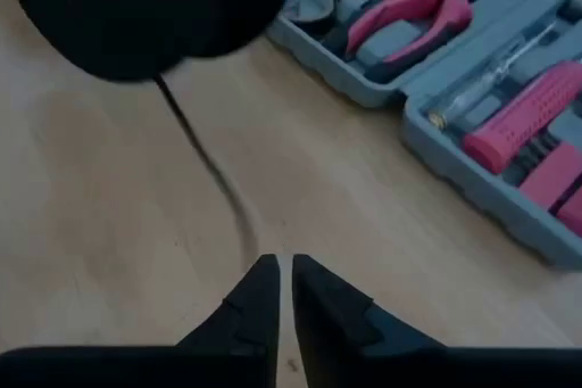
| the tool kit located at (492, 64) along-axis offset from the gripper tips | 5.5 inches |
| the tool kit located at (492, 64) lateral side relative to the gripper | right |
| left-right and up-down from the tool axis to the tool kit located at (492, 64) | right: 5.3 inches / up: 2.3 inches |
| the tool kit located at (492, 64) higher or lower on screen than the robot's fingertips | higher |
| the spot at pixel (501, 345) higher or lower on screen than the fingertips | lower |
